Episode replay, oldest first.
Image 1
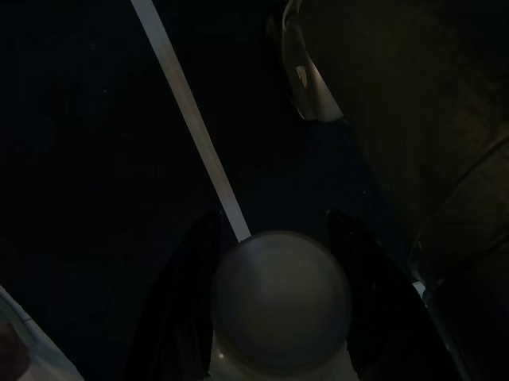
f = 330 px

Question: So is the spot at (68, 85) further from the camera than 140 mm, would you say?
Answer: yes

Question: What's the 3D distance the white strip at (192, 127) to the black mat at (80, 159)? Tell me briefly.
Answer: Around 104 mm.

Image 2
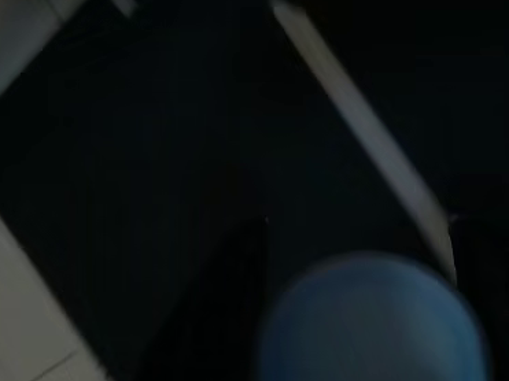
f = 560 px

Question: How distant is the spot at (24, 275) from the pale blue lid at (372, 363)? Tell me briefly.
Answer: Looks like 885 mm.

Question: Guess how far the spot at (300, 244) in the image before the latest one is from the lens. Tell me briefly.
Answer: Depth: 86 mm.

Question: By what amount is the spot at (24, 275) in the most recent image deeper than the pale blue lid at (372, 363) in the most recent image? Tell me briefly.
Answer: Around 806 mm, I think.

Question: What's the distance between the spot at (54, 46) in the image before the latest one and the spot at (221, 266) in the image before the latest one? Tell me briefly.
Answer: 266 mm

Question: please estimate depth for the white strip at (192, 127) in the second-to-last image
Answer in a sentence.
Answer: I'd estimate 299 mm.

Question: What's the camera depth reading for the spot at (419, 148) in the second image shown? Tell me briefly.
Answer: Depth: 552 mm.

